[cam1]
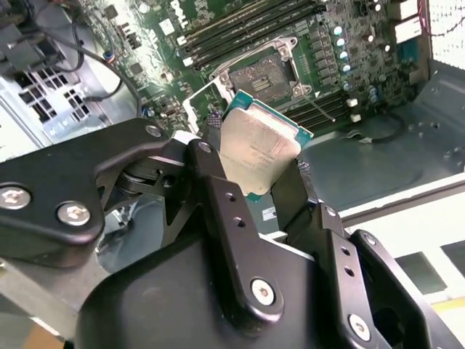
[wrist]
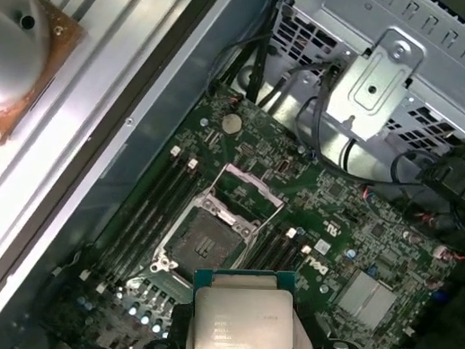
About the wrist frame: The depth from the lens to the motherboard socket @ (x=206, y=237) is 13.8 inches.
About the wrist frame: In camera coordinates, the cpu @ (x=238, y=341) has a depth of 5.9 inches.
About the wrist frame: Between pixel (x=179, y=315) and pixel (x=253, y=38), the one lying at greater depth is pixel (x=253, y=38).
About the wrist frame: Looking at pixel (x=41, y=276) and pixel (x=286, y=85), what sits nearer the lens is pixel (x=41, y=276).
